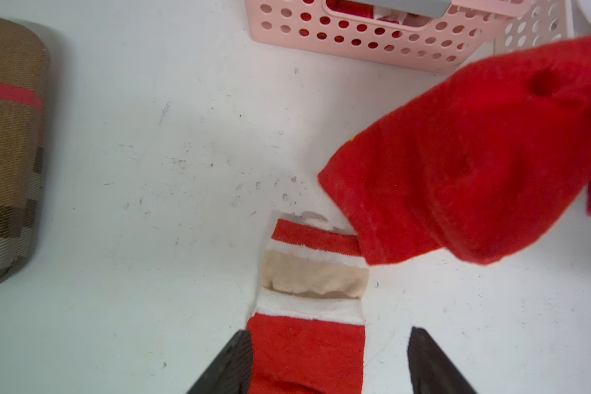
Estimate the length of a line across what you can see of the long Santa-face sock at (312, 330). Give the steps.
Physical size ≈ 7.9 cm
Edge pixels: (247, 327), (364, 333)
Apparent size = sqrt((364 - 247)^2 + (333 - 327)^2) = 117 px
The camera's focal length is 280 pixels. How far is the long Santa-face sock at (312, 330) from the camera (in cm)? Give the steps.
Depth = focal length * physical size / apparent size = 280 * 7.9 / 117 = 18.9 cm
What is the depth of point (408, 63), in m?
0.257
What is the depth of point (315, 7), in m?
0.199
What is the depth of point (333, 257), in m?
0.203
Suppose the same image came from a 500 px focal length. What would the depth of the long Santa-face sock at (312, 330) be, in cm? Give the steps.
Depth = focal length * physical size / apparent size = 500 * 7.9 / 117 = 33.8 cm
